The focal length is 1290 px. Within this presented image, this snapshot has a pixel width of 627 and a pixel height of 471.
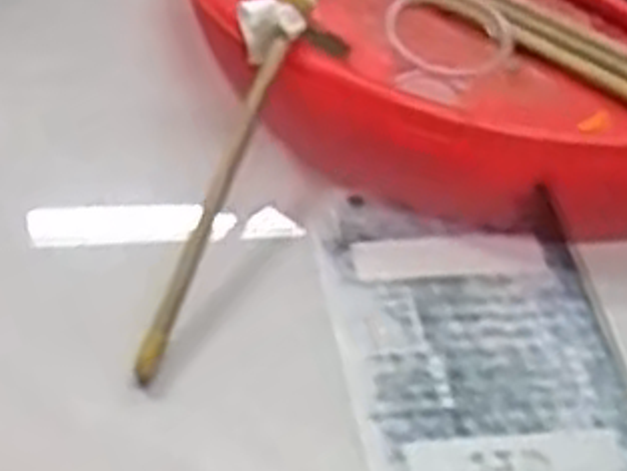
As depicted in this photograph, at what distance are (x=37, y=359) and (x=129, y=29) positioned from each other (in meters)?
0.14

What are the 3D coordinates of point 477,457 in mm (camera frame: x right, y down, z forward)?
(43, 58, 340)

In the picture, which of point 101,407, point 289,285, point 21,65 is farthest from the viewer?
point 21,65

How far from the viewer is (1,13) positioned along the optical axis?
1.381 ft

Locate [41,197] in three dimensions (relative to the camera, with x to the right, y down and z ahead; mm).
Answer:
(-81, -11, 377)

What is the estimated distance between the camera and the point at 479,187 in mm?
403

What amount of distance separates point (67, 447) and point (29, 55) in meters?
0.15

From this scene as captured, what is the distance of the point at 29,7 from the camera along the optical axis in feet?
1.41

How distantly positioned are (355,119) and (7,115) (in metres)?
0.11

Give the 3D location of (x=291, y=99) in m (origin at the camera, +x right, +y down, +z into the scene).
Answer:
(-0.007, -0.040, 0.386)

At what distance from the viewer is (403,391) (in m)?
0.35

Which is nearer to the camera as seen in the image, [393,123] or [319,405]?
[319,405]

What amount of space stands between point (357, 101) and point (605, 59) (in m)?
0.11

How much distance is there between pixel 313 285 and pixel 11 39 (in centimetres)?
13.5

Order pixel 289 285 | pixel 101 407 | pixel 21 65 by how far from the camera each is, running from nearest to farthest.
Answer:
1. pixel 101 407
2. pixel 289 285
3. pixel 21 65

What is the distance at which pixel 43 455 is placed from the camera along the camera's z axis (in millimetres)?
322

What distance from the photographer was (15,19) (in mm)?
423

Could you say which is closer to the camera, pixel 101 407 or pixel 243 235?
pixel 101 407

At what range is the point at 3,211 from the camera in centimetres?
37.2

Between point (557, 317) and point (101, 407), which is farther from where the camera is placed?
point (557, 317)

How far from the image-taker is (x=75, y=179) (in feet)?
1.26

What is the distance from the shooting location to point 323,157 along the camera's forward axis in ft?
1.30

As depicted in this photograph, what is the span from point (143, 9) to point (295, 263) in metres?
0.12
